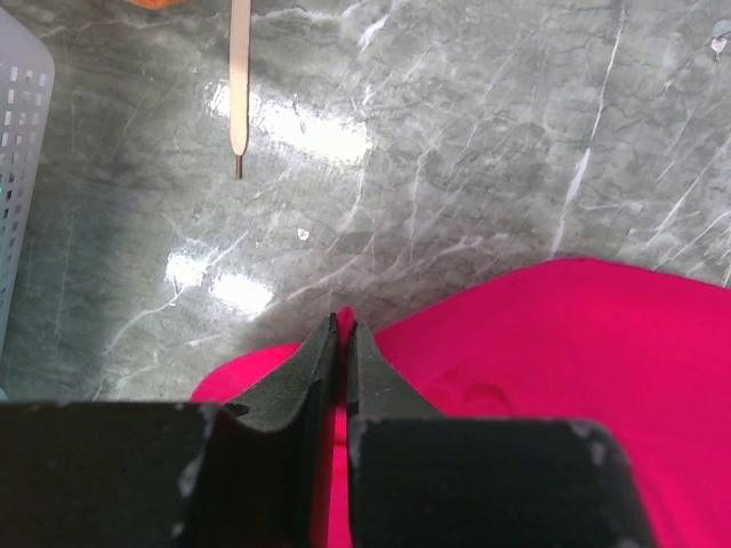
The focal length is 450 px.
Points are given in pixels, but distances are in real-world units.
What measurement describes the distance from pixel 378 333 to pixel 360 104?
13.6 cm

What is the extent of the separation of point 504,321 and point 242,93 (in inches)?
8.00

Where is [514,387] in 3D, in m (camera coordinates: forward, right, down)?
(0.279, 0.094, 0.069)

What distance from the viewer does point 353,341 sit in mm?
122

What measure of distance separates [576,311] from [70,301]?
32.0 cm

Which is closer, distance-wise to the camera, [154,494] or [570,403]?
[154,494]

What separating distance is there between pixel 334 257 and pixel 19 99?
18.0 cm

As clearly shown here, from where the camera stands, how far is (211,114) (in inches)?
10.16

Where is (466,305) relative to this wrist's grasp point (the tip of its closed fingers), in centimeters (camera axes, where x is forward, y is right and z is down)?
(12.3, 6.8, 0.0)

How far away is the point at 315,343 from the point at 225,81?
7.79 inches

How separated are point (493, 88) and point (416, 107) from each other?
0.044 metres

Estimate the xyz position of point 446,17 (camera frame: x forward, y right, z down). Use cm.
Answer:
(24.2, 4.5, -14.1)

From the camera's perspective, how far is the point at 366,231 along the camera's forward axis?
0.889 ft

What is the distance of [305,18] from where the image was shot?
0.244 metres

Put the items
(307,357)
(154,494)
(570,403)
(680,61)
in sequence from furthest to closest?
(570,403), (680,61), (307,357), (154,494)

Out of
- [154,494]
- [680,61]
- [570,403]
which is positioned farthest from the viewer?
[570,403]

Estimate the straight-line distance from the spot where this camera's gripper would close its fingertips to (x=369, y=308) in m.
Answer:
0.134

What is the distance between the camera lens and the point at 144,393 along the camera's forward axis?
0.994 feet

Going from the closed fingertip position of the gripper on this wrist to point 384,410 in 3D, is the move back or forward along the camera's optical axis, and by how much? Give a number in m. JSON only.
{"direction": "back", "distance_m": 0.073}

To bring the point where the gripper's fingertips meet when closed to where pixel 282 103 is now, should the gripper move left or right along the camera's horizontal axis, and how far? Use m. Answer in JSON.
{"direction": "left", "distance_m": 0.041}

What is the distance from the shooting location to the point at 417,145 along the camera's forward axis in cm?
25.8

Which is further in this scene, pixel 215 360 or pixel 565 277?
pixel 215 360

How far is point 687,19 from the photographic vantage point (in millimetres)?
238

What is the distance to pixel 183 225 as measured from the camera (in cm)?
27.4

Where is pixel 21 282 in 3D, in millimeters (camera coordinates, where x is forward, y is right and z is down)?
(287, -223, 4)

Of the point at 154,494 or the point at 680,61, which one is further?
the point at 680,61

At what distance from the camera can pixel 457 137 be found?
0.256 metres
